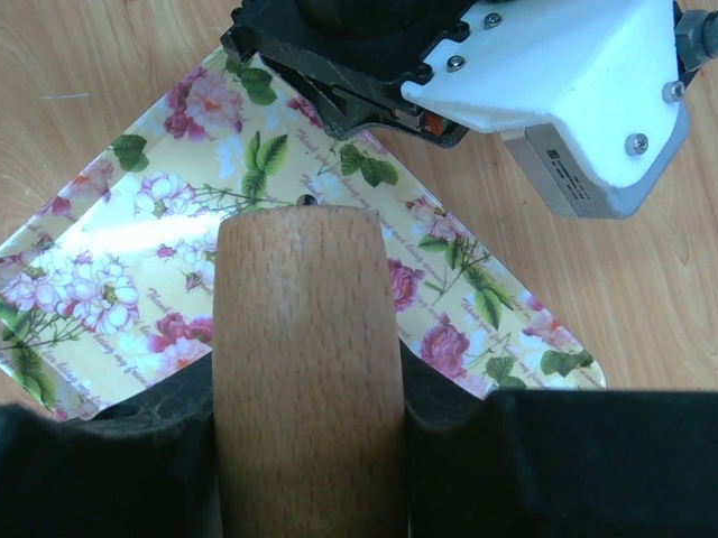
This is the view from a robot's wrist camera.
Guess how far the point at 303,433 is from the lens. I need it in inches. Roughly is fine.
3 inches
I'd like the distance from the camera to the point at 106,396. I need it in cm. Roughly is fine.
24 centimetres
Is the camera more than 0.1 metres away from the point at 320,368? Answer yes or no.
No
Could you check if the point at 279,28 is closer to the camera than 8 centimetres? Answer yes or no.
No
